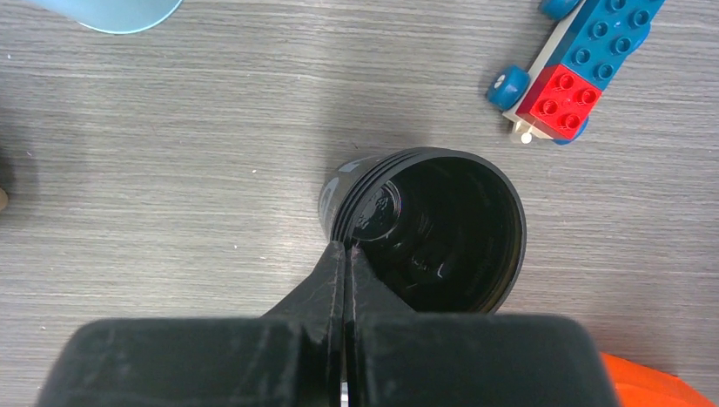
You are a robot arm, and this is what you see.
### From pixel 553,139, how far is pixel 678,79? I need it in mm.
102 millimetres

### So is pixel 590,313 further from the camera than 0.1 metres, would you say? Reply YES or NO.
YES

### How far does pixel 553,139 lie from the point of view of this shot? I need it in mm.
257 millimetres

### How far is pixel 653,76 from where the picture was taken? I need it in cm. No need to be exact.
26 centimetres

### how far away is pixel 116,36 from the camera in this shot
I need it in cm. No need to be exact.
24 centimetres

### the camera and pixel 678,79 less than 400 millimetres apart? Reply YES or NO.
YES

